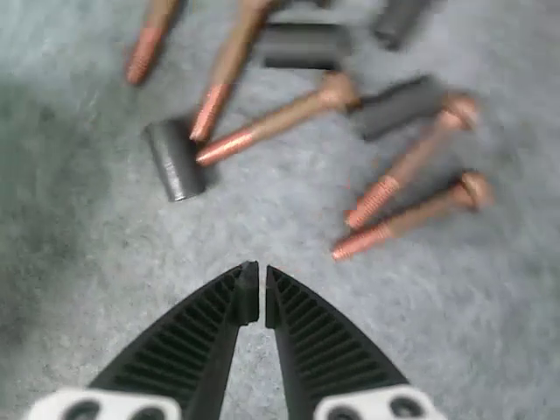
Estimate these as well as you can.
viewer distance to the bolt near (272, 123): 173 millimeters
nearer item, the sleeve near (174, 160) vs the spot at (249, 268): the spot at (249, 268)
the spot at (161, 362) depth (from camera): 86 millimeters
